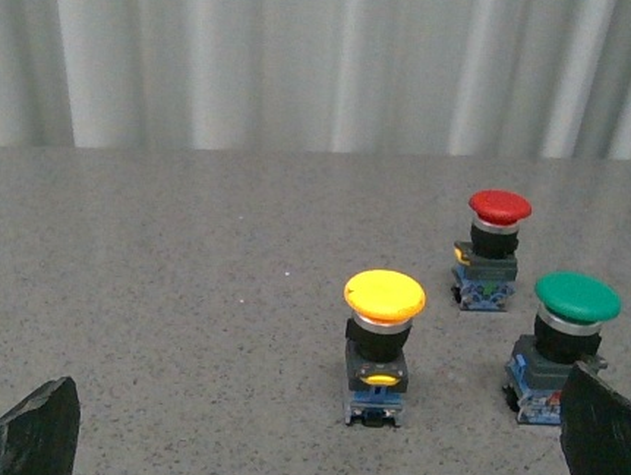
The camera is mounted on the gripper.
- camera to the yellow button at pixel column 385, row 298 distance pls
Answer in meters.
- about 0.277 m
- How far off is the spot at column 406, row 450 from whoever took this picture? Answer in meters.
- about 0.289 m
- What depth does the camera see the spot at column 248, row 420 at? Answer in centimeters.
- about 29.8 cm
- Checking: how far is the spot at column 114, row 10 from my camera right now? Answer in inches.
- about 24.2 in
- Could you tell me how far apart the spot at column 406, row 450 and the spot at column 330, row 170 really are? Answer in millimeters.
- about 400 mm
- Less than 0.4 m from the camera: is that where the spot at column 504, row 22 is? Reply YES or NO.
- NO
